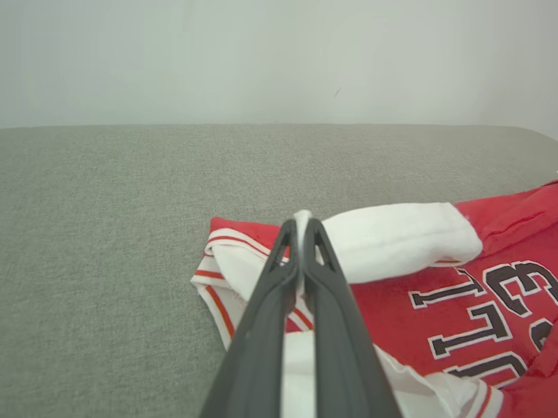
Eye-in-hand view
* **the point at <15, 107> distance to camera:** 41.5 cm.
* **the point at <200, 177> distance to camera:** 27.5 cm.
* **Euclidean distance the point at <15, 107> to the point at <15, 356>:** 42.3 cm.
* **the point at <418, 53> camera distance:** 53.5 cm.
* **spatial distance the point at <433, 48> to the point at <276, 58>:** 31.8 cm.
